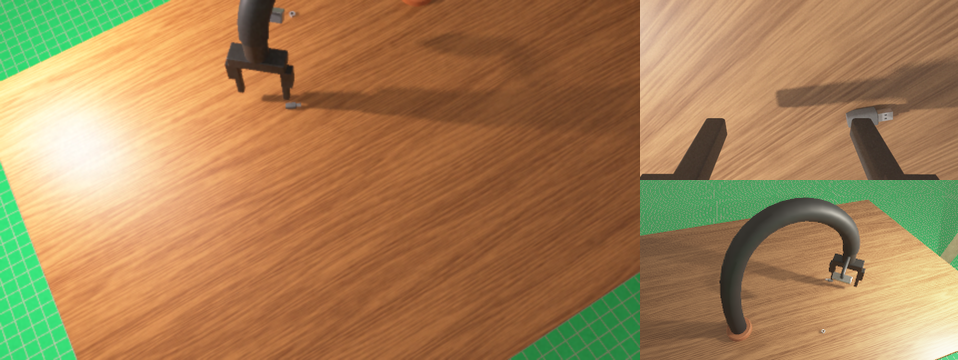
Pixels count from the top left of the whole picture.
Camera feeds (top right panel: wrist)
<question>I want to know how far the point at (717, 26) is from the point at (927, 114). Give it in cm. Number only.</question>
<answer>18.1</answer>
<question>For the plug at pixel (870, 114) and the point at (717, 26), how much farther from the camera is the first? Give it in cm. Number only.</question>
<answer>2.5</answer>
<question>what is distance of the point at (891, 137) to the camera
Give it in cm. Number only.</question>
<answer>20.3</answer>
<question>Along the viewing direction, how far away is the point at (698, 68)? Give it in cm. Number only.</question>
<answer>16.7</answer>
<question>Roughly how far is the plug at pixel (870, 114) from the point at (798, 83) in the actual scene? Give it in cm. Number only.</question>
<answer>6.2</answer>
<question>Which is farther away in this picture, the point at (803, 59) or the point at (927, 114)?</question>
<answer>point at (927, 114)</answer>
